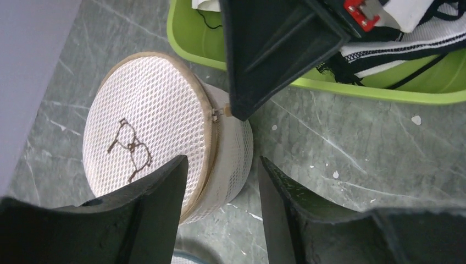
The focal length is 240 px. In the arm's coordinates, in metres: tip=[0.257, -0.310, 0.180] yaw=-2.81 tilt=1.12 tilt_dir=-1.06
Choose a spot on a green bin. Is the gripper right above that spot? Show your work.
Green bin: pixel (437, 87)
Spot straight below the gripper: (274, 172)
Gap right in the picture ≈ 0.182 m
Gap up in the picture ≈ 0.090 m
Picture right, in the arm's axes = (cos(yaw), sin(yaw)) = (cos(-2.81), sin(-2.81)) = (-0.946, -0.326)
Picture up, in the arm's axes = (-sin(yaw), cos(yaw)) = (0.326, -0.946)
Move = gap right · picture right + gap up · picture up = 0.182 · (-0.946, -0.326) + 0.090 · (0.326, -0.946) = (-0.143, -0.144) m
Goal = tip + move = (0.257, -0.310) + (-0.143, -0.144) = (0.114, -0.454) m
Distance to move = √((-0.143)² + (-0.144)²) = 0.203 m
Lined up (within 0.02 m)? 0.203 ≥ 0.02, so no
